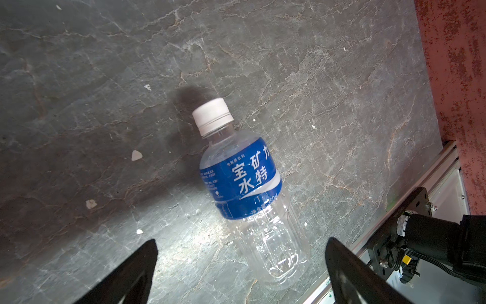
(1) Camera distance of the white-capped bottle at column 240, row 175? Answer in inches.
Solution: 5.0 in, roughly.
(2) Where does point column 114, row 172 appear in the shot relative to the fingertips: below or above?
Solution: Point column 114, row 172 appears above the fingertips in the shot.
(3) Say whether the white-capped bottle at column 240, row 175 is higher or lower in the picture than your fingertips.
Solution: The white-capped bottle at column 240, row 175 is higher in the picture.
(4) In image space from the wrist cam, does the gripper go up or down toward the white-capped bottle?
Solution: That's a move up.
